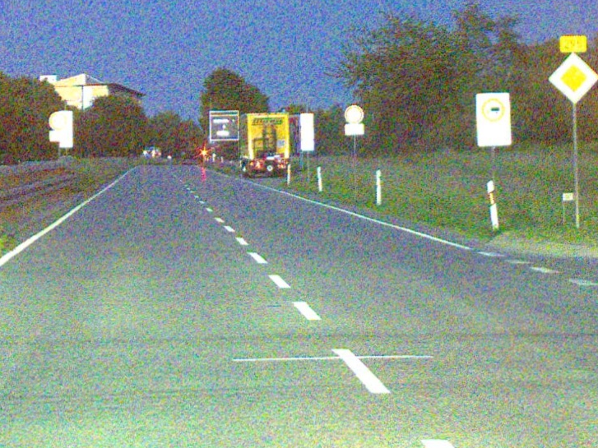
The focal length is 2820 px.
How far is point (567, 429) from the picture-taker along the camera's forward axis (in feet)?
51.5

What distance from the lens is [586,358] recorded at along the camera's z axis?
69.0ft

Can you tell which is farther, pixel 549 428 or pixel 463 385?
pixel 463 385

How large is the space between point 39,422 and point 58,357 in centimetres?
478

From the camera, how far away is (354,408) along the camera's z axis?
16892 millimetres

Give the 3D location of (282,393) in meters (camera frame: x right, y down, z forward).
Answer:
(-0.10, 1.07, 17.93)

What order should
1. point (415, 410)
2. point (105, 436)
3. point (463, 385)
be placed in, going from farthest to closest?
point (463, 385) > point (415, 410) > point (105, 436)

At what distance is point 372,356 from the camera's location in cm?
2108

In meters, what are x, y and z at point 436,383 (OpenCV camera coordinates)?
(0.91, 1.06, 18.81)

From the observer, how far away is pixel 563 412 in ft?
55.0

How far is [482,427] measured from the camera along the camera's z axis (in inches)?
617

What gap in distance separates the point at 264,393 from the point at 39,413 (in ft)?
6.68

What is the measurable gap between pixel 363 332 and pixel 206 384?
17.5 ft

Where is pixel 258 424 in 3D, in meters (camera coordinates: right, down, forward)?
(-0.22, 1.11, 15.70)

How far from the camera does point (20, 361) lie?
67.6ft

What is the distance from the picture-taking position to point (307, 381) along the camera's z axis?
61.7 feet

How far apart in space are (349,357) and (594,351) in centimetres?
218

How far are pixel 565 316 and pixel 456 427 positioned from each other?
10.9m

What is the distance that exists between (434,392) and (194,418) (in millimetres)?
2358

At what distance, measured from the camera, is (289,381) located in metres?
18.8

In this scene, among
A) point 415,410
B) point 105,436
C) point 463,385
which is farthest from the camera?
point 463,385
